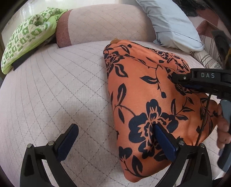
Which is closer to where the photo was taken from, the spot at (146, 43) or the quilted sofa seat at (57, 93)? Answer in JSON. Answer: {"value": "quilted sofa seat at (57, 93)"}
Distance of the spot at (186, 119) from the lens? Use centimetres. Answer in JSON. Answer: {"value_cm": 10.3}
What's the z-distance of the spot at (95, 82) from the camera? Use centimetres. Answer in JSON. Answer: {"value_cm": 18.6}
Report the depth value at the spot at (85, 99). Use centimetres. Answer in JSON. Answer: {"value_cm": 16.2}
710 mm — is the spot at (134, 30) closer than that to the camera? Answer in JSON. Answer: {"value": true}
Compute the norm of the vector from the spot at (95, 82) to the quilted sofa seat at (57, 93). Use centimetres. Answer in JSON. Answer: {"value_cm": 9.1}
